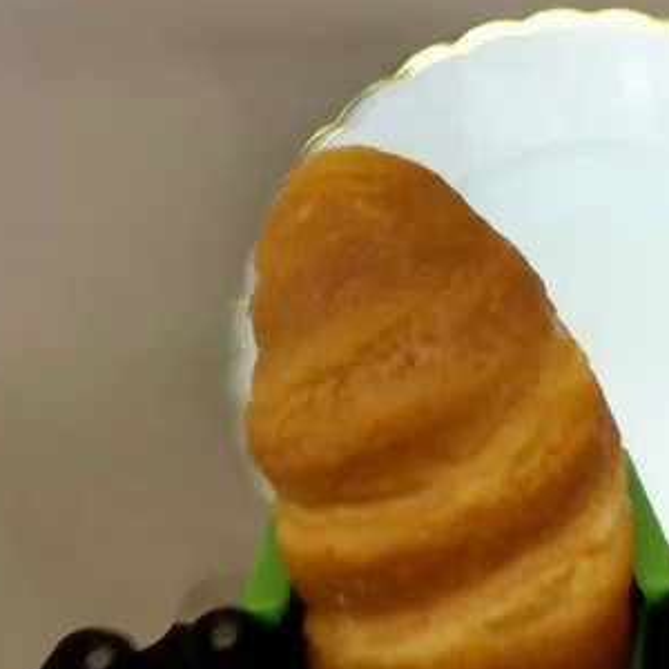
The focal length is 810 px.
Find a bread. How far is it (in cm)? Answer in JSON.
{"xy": [433, 438], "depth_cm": 9.6}
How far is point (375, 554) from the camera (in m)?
0.097
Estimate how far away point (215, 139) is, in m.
0.242
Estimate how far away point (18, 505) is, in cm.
27.5
